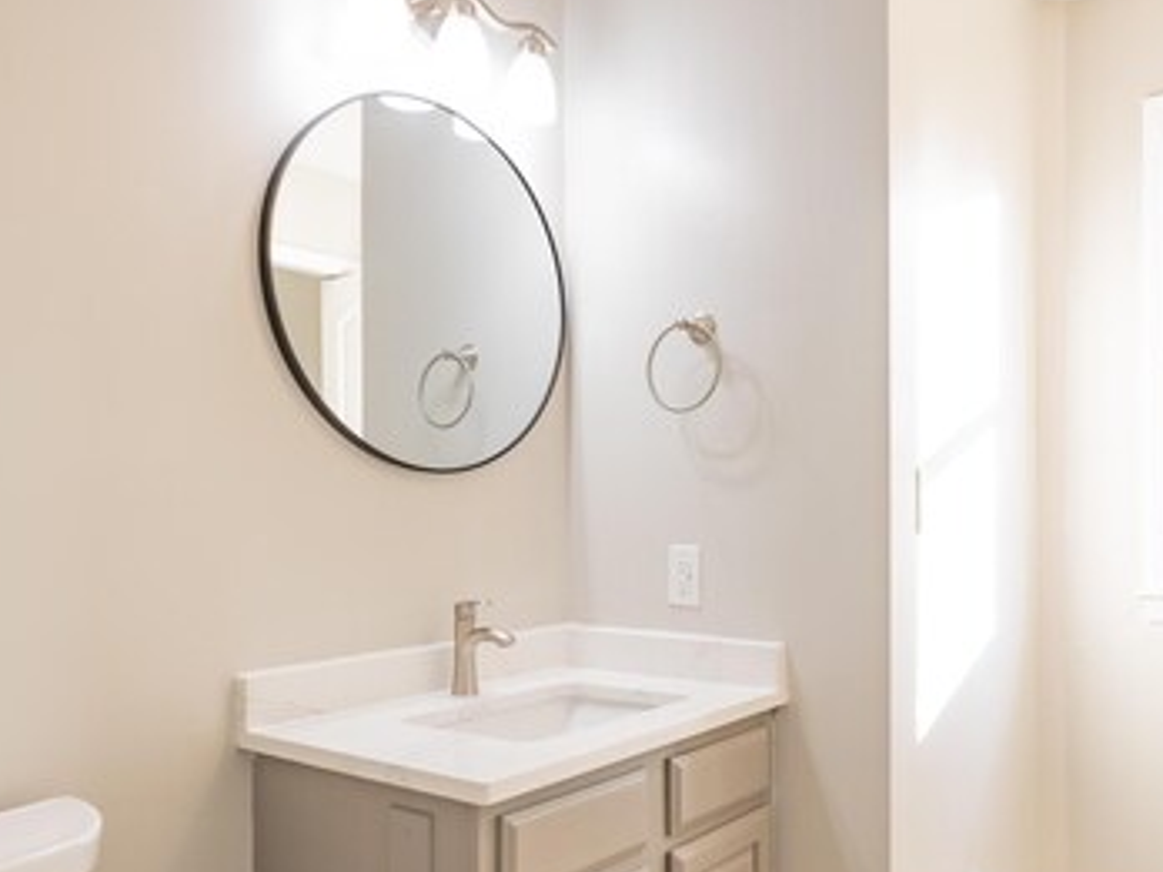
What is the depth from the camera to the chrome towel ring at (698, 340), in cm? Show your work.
Edge pixels: (684, 317), (684, 415)
Physical size across the line of sight: about 21.5 cm
Apparent size = 415 - 317 = 98 px
Focal length: about 1020 px
Distance from the camera = focal length * physical size / apparent size = 1020 * 21.5 / 98 = 223.8 cm
